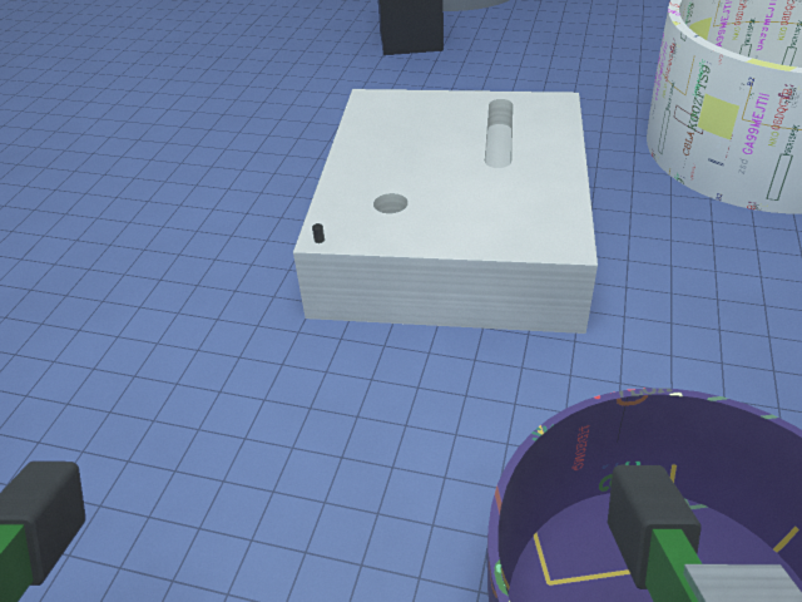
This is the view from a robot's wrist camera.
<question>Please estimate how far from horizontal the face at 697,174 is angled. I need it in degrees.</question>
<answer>87</answer>
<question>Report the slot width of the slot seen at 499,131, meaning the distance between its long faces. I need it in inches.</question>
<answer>0.5</answer>
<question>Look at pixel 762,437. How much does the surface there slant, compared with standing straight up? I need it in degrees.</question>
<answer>1</answer>
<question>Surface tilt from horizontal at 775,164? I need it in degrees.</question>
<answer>88</answer>
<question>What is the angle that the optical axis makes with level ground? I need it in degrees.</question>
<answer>43</answer>
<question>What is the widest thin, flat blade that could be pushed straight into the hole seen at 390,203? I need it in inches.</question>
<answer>0.6</answer>
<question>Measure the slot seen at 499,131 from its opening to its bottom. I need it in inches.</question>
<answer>0.5</answer>
